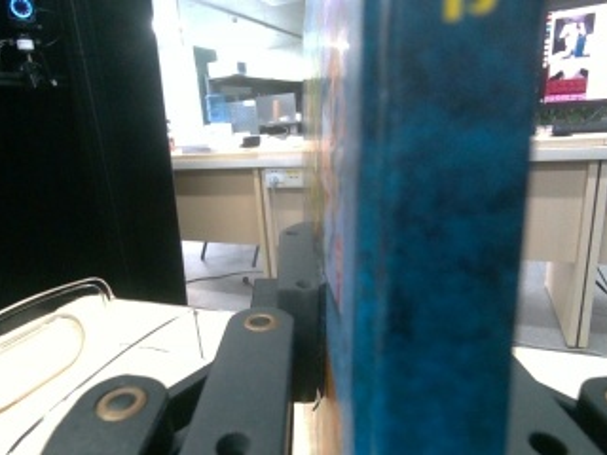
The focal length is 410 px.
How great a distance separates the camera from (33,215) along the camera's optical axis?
4.489ft

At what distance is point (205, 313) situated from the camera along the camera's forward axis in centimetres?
54.8

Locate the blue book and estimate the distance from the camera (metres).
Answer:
[431,237], 0.039 metres

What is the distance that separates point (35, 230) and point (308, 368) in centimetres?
158.8

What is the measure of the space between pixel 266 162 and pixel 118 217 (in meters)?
0.609

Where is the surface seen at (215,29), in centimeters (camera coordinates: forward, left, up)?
(415.0, 89.7, 201.4)

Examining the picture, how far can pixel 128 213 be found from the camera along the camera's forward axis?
1.586 meters

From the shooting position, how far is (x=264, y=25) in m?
4.105

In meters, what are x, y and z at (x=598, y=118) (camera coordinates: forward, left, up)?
(1.563, -1.105, 0.409)

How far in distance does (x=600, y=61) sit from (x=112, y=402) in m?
1.908

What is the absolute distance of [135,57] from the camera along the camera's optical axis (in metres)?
1.570

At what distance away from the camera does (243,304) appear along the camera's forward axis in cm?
216.0

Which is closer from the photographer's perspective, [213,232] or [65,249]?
[65,249]

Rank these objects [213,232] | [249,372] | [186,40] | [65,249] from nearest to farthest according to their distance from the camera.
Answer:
1. [249,372]
2. [65,249]
3. [213,232]
4. [186,40]

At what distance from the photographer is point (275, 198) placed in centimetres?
172.9

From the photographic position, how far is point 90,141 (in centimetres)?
145.2

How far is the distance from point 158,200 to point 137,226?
0.155 meters

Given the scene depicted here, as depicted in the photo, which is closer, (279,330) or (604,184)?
(279,330)
